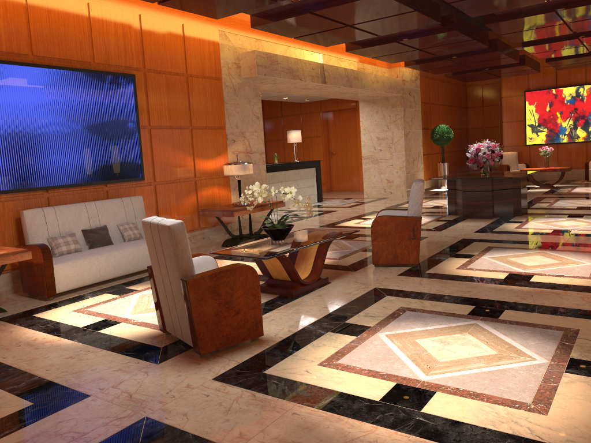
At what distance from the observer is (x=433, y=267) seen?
225 inches

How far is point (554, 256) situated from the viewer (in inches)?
231

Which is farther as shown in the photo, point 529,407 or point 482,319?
point 482,319

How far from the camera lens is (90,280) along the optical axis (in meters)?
5.68

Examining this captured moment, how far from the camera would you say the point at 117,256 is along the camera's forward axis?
19.6 feet

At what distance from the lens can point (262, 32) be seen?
9.40 meters

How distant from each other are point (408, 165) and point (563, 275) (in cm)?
924

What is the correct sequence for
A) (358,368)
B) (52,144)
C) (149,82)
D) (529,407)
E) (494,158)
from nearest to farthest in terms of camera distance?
(529,407) → (358,368) → (52,144) → (149,82) → (494,158)

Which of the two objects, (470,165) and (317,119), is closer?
(470,165)

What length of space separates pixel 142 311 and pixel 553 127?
49.1ft

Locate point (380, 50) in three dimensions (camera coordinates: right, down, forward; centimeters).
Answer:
(167, -298, 1010)

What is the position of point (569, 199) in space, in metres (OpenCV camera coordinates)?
(5.86, -0.03, 10.94)

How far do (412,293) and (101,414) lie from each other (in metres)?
2.90

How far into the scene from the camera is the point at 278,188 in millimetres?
12459

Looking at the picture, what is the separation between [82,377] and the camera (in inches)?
131

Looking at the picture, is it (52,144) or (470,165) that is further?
(470,165)

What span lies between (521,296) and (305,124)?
13.3m

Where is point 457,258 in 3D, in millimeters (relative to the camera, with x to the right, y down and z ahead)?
(1933, 680, 6086)

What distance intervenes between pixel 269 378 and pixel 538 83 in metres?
15.8

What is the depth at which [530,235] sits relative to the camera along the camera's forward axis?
724 centimetres

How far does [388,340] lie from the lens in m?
3.64

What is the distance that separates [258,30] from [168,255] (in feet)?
22.1

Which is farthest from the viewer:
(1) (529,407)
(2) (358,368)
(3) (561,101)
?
(3) (561,101)
